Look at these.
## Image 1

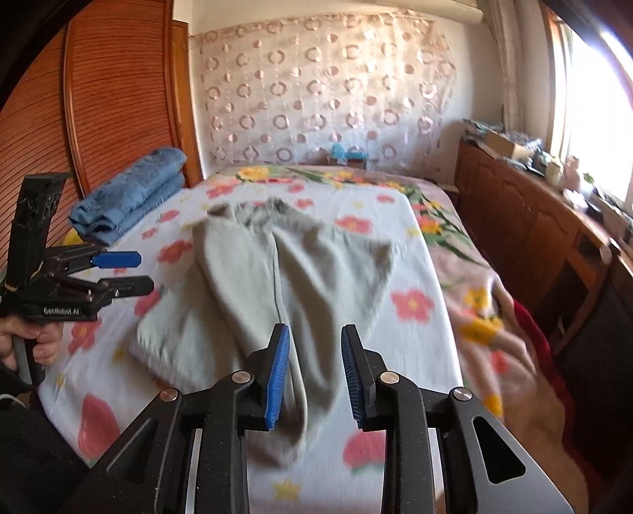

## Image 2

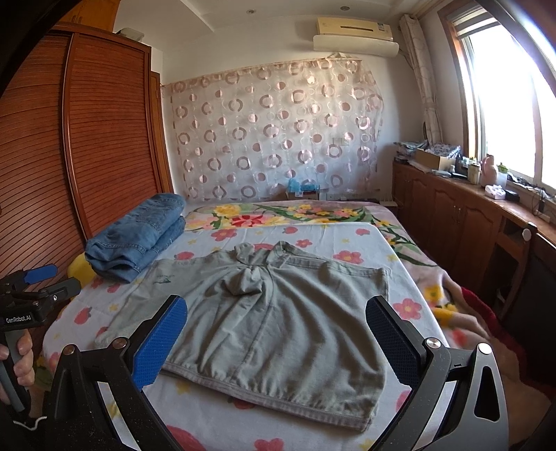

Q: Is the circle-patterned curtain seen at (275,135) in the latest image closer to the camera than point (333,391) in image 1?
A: Nope.
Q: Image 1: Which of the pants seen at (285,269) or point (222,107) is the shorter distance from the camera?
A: The pants seen at (285,269).
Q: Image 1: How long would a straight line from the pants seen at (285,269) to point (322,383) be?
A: 0.10 metres.
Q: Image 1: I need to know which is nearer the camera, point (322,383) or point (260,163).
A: Point (322,383).
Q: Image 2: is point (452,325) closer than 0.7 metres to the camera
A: Yep.
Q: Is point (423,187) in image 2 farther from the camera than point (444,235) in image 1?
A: Yep.
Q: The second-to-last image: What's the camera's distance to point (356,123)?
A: 1.82 metres.
